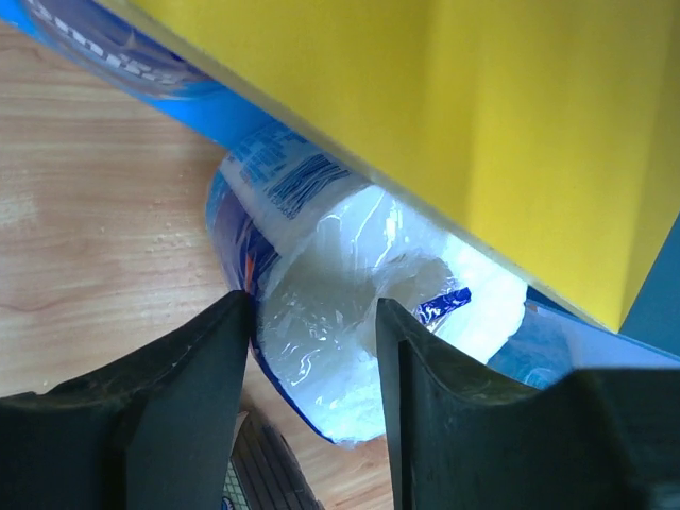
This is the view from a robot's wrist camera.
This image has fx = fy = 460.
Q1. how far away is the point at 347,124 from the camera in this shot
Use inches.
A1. 4.0 inches.

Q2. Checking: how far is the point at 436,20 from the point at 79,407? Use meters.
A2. 0.106 meters.

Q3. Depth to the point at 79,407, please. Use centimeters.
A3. 5.4 centimeters.

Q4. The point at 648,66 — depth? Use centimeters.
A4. 14.9 centimeters.

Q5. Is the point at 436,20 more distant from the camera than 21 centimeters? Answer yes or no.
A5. No.

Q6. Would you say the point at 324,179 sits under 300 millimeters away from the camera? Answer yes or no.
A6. Yes.

